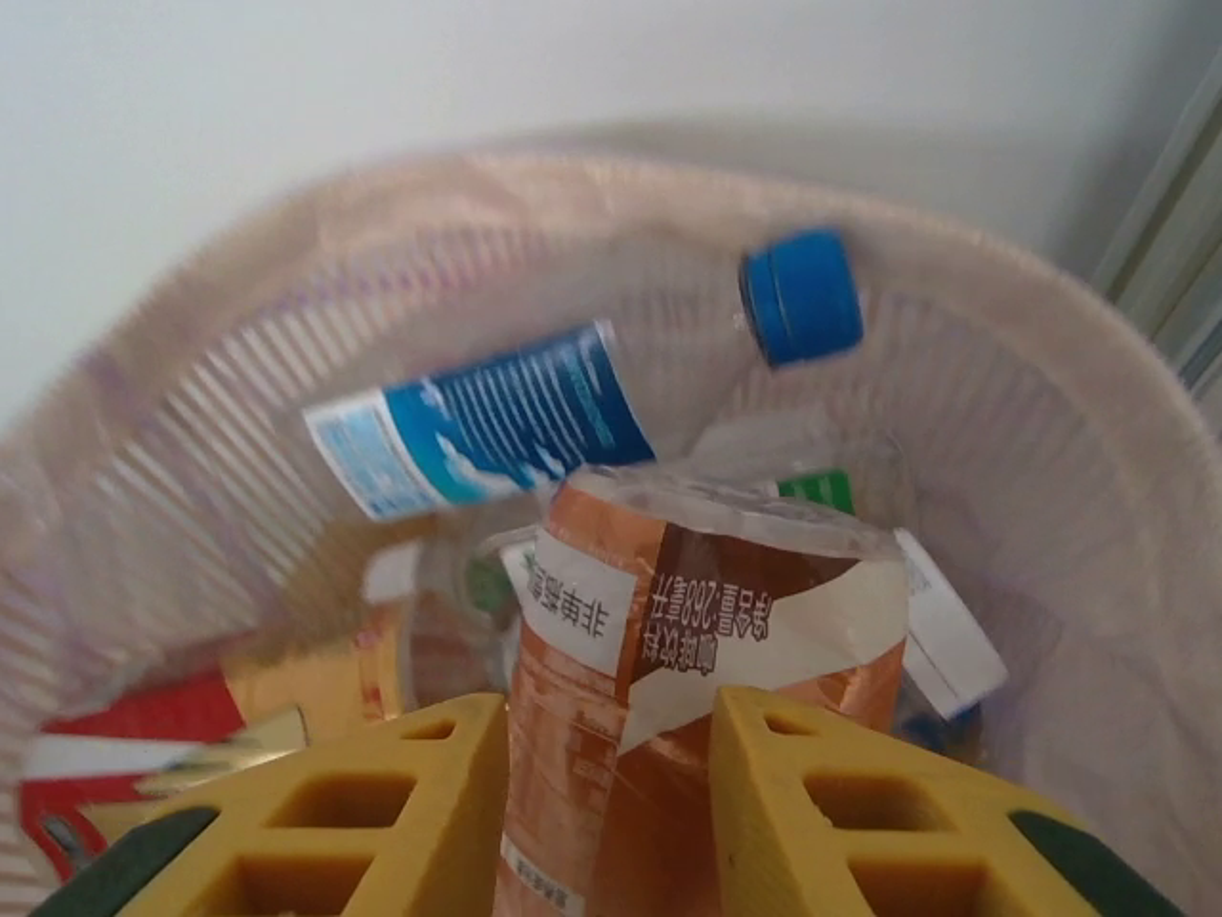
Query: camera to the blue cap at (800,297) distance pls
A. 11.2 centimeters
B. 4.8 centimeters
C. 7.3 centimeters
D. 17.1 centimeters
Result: D. 17.1 centimeters
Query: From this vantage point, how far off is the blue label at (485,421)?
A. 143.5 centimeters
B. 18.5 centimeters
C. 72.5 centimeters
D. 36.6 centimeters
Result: B. 18.5 centimeters
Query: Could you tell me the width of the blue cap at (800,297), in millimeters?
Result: 25 millimeters.
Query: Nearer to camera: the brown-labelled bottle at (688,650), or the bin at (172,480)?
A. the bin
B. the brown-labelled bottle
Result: B. the brown-labelled bottle
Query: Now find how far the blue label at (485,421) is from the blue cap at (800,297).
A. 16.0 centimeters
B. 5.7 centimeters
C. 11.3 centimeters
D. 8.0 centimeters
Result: D. 8.0 centimeters
